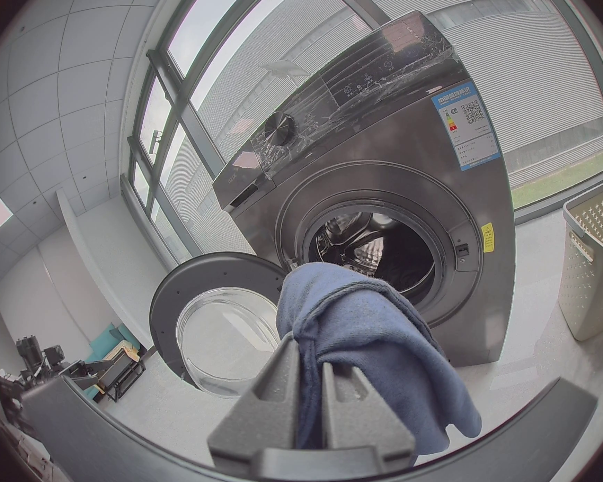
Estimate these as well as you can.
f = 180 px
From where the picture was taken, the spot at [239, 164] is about 37 cm away.
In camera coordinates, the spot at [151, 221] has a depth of 293 cm.
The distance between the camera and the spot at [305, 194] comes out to 34 cm.
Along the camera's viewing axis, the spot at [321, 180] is 31 cm out.
